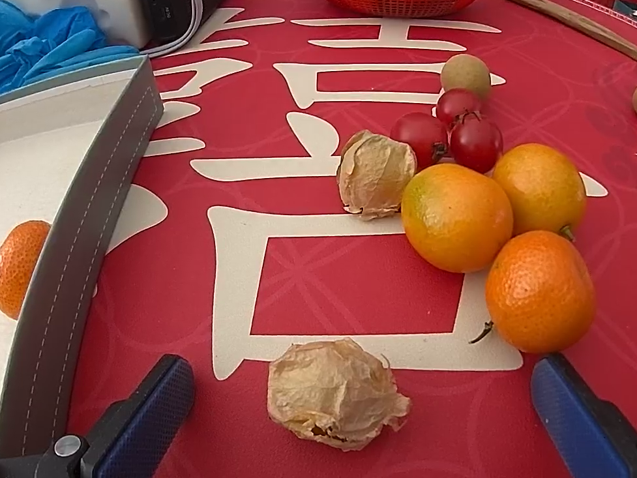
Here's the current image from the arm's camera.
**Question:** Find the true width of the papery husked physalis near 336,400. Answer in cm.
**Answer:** About 3.6 centimeters, judging by the image.

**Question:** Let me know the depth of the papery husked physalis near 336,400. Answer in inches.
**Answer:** It's 3.4 inches away.

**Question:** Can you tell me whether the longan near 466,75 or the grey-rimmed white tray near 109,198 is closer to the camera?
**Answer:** Pretty sure it's the grey-rimmed white tray.

